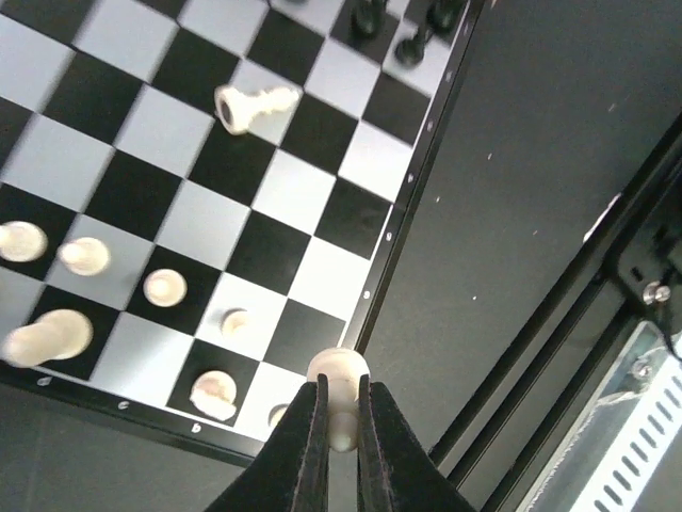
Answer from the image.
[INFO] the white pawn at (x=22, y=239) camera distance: 16 centimetres
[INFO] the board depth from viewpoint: 20 centimetres
